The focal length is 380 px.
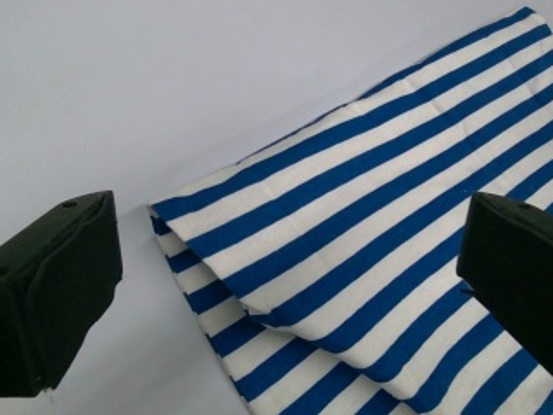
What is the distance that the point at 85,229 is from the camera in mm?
78

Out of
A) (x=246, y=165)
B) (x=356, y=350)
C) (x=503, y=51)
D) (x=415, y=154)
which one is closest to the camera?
(x=356, y=350)

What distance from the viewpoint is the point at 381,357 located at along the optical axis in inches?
5.69

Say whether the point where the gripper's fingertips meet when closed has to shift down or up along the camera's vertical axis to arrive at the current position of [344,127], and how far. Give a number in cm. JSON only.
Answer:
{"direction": "up", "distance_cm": 4.7}

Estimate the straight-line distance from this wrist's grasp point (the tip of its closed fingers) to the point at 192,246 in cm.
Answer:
4.6

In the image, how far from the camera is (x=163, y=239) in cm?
15.5

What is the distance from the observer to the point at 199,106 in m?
0.187

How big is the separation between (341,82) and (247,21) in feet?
0.214

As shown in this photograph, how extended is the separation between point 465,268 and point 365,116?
117 millimetres

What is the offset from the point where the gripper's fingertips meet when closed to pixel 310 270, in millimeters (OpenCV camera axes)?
(6, 19, 37)

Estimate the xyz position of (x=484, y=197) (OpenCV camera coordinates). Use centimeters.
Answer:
(5.0, -0.2, 9.2)

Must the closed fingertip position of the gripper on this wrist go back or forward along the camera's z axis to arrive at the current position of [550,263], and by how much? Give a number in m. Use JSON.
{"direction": "back", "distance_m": 0.039}

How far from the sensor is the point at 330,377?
0.154 metres

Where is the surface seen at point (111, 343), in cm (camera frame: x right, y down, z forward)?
(-6.2, 5.1, 13.8)

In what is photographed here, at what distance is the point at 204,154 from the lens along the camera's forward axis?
7.02 inches

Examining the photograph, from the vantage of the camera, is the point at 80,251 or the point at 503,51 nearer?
the point at 80,251

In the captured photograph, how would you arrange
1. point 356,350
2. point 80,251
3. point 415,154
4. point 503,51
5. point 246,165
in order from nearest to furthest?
point 80,251, point 356,350, point 246,165, point 415,154, point 503,51

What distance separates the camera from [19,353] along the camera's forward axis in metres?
0.060

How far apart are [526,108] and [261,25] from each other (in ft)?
0.551

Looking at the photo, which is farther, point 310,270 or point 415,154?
point 415,154

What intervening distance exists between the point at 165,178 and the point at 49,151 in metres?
0.051

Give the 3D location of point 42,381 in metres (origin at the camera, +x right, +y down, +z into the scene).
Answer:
(-0.042, 0.031, 0.065)

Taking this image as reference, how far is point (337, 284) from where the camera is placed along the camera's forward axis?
0.153 meters

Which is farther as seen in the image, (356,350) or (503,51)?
(503,51)

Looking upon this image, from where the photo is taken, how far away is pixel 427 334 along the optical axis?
0.159 meters

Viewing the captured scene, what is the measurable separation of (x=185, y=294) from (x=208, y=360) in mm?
27
